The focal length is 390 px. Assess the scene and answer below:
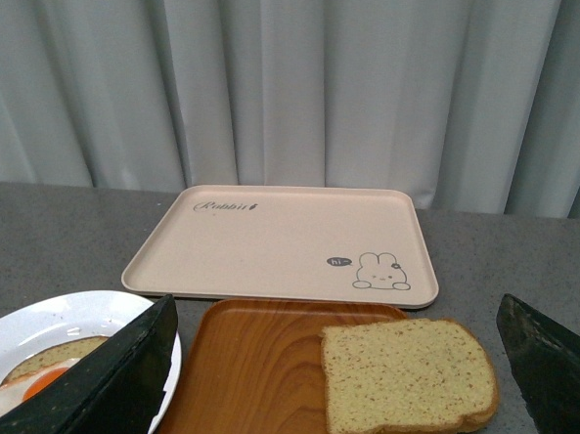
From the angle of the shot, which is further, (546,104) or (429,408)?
(546,104)

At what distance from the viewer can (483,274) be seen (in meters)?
0.482

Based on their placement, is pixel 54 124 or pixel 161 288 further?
pixel 54 124

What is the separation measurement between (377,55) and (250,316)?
38.4 cm

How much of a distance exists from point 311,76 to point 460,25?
0.205 metres

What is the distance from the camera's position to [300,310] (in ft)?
1.426

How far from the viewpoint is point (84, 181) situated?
72.0 cm

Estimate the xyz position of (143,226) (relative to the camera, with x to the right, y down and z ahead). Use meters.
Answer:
(-0.224, 0.014, 0.598)

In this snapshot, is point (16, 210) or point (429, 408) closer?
point (429, 408)

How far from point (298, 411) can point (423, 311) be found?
0.602ft

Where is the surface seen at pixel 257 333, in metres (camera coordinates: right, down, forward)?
(-0.034, 0.122, 0.408)

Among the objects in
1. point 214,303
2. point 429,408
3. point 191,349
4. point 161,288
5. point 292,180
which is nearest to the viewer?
point 429,408

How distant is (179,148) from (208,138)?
0.241 ft

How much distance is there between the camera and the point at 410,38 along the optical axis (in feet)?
1.679

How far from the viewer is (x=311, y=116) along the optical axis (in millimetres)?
582

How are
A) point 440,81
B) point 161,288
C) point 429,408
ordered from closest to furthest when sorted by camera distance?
point 429,408 → point 161,288 → point 440,81

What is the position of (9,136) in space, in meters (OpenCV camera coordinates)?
(-0.496, -0.143, 0.692)

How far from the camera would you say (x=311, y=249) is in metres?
0.533

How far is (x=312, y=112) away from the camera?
579mm

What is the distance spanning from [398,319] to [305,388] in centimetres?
12.8

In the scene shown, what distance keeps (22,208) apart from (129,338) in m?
0.704

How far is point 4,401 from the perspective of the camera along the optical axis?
1.106 ft

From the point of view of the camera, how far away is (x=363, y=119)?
1.918ft
